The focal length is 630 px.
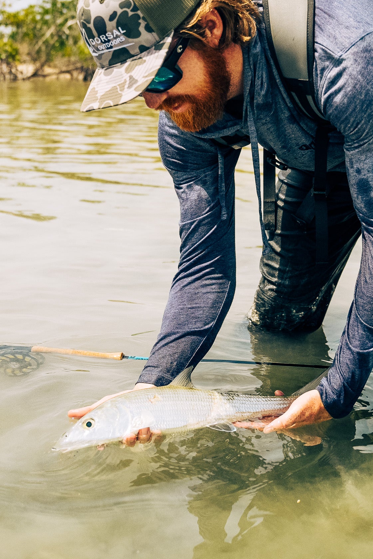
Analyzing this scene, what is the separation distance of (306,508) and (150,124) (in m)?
14.4

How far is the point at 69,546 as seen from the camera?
2.25m

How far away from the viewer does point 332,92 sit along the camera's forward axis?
214 cm

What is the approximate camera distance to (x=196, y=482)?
2617 mm

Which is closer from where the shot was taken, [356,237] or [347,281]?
[356,237]

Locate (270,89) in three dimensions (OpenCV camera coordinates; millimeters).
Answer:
(326, -741, 2434)

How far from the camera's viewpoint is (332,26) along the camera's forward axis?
2.15m

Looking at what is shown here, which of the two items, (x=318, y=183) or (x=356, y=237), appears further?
(x=356, y=237)

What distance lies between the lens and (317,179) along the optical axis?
8.84ft

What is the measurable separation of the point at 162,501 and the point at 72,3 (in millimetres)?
49293

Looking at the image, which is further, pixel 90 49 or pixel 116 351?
pixel 116 351

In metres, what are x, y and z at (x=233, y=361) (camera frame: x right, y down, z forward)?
(0.27, 0.47, 3.62)

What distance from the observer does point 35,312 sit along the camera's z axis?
4.27 metres

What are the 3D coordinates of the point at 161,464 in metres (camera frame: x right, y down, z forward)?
(-0.11, 0.79, 2.73)

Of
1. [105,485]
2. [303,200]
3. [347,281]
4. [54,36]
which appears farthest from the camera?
[54,36]

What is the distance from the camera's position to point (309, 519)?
2.41 m

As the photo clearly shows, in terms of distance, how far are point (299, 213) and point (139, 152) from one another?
25.2 feet

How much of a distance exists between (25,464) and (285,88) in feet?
6.13

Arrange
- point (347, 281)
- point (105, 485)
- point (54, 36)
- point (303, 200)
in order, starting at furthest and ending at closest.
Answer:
point (54, 36), point (347, 281), point (303, 200), point (105, 485)

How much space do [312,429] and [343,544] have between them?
2.32 feet

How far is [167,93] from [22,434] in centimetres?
165

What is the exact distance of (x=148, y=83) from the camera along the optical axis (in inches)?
89.5

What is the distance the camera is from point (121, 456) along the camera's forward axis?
108 inches
